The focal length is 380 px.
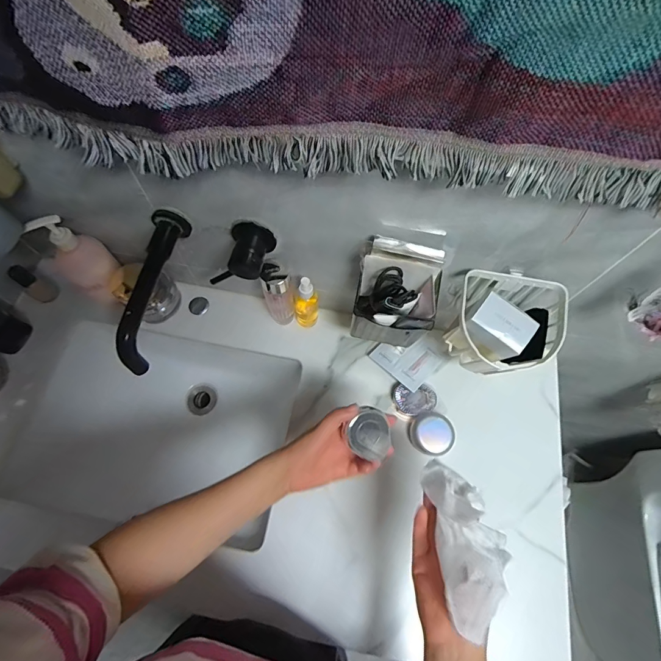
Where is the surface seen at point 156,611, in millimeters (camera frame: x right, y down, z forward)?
(-274, 442, 592)

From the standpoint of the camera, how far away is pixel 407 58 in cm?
25.0

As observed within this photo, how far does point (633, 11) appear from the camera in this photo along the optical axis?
205mm

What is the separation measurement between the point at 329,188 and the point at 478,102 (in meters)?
0.178

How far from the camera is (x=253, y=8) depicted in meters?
0.225

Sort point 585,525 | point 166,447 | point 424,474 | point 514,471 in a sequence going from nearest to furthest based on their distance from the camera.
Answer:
point 424,474
point 514,471
point 166,447
point 585,525

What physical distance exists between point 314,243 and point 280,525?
1.327ft

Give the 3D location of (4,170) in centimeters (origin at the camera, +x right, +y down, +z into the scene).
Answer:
(-31.8, -15.6, 36.7)

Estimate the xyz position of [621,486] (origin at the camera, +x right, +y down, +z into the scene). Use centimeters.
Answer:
(77.5, 41.6, 100.2)

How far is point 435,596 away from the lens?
1.179 ft

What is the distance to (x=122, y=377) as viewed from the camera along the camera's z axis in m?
0.623

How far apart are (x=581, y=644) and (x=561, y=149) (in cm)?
133.7

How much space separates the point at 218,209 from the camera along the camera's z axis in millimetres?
468

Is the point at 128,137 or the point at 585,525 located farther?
the point at 585,525

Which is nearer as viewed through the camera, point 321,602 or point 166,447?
point 321,602

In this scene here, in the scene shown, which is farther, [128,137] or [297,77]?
[128,137]

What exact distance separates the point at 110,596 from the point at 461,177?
1.487ft

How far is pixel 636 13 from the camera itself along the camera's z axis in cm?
20.5

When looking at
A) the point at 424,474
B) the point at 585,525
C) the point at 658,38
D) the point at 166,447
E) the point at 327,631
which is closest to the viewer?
the point at 658,38

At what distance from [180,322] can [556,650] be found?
0.706 m

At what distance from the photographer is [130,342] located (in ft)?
1.436

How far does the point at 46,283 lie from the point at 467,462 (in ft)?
2.305

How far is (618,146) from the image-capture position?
27.5cm
